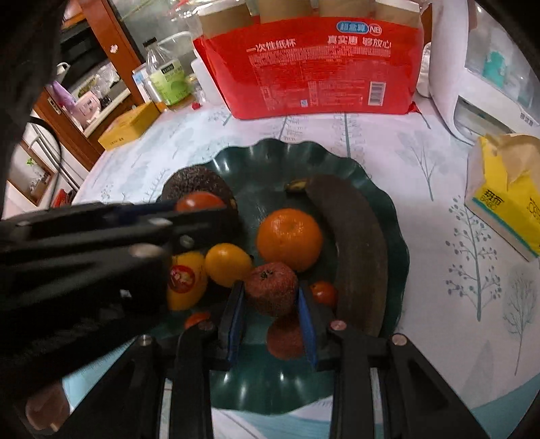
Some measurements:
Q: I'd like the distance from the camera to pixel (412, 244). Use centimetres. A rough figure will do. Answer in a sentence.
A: The camera is separated from pixel (412, 244) by 15 cm.
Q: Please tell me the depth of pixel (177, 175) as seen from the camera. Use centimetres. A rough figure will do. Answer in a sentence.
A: The range from the camera to pixel (177, 175) is 15 cm.
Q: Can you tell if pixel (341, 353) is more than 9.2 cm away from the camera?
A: No
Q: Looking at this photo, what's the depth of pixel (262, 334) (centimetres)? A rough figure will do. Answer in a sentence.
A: From where the picture was taken, pixel (262, 334) is about 14 cm away.
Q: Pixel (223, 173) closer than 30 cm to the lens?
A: Yes
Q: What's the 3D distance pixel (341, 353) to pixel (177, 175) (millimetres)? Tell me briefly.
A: Straight-line distance, pixel (341, 353) to pixel (177, 175): 166 mm.
